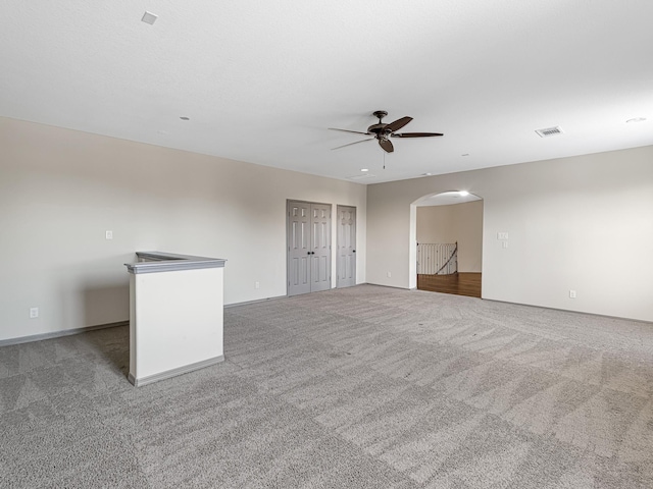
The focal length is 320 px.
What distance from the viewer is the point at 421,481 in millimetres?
1802

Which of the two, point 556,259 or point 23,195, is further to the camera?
point 556,259

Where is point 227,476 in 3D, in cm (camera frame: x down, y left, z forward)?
(133, 57, 183)

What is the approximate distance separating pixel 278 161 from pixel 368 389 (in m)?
4.54

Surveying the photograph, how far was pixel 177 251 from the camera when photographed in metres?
5.32

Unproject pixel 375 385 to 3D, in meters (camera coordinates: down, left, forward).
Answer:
(1.29, -0.45, 2.92)

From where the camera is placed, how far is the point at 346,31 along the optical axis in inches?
85.5

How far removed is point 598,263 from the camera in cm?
532

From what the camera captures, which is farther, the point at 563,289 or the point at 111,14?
the point at 563,289

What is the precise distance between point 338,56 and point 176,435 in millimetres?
3002

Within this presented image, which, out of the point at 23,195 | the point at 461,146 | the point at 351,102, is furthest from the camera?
the point at 461,146

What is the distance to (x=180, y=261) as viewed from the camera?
3176 mm

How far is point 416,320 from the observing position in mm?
5137

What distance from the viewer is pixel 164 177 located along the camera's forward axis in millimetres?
5184

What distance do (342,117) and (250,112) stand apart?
1058 millimetres

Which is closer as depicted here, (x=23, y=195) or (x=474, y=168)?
(x=23, y=195)

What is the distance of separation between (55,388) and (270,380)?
1881mm

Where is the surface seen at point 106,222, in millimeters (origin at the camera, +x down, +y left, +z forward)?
(-317, 3181, 4629)

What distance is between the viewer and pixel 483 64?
8.49 ft

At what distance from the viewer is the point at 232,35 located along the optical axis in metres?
2.23

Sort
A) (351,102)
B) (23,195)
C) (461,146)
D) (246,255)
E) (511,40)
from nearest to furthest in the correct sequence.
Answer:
(511,40) → (351,102) → (23,195) → (461,146) → (246,255)

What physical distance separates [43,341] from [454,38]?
5508mm

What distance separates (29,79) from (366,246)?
723 cm
